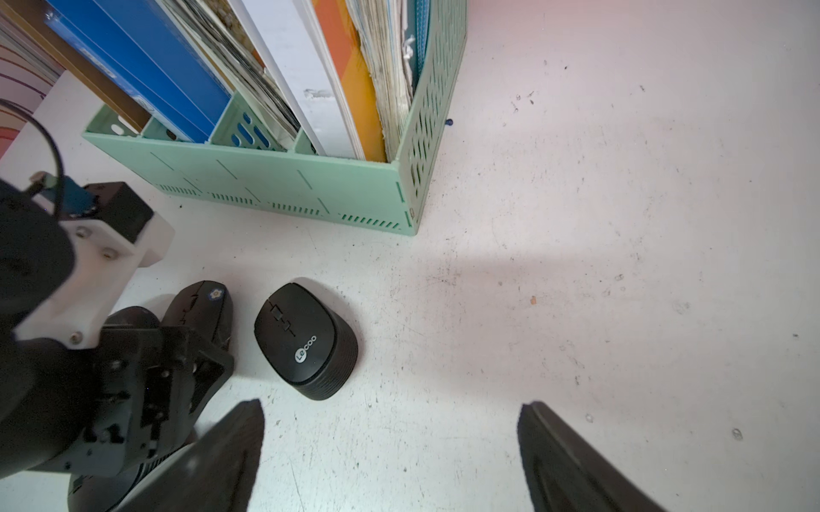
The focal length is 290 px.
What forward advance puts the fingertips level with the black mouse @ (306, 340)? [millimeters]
103 mm
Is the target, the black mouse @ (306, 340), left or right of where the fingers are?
left
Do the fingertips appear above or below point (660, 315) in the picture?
below
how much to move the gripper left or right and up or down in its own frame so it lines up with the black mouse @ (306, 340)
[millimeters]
left 69 mm; down 61 mm
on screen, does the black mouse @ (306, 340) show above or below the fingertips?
above
